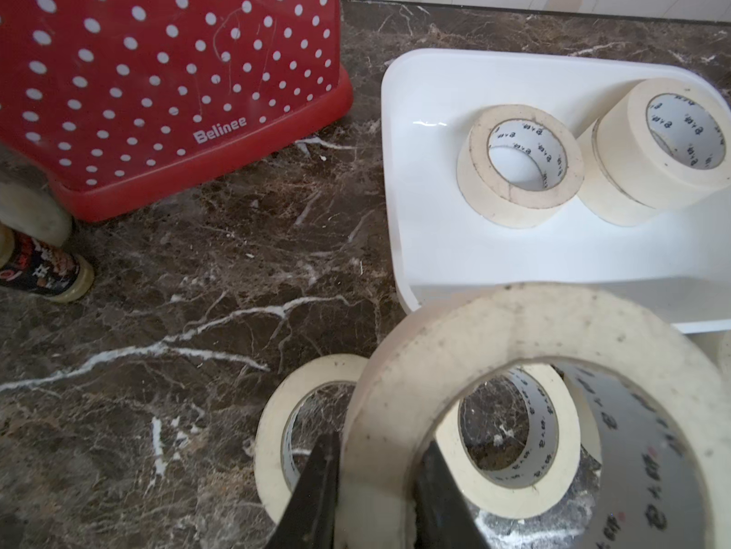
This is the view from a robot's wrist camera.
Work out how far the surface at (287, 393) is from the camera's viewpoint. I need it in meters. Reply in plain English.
The range from the camera to the surface at (287, 393) is 0.223m.

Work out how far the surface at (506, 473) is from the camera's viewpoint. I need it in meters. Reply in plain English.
The range from the camera to the surface at (506, 473) is 0.245m.

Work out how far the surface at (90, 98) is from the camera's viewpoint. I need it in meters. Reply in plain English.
The range from the camera to the surface at (90, 98) is 0.196m.

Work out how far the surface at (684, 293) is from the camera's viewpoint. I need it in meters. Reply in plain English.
The range from the camera to the surface at (684, 293) is 0.306m.

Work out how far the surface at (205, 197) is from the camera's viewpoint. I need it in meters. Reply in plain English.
The range from the camera to the surface at (205, 197) is 0.301m.

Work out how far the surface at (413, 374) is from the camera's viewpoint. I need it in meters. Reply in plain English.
The range from the camera to the surface at (413, 374) is 0.070m.

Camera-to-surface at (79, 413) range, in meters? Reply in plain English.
The surface at (79, 413) sits 0.243m from the camera.

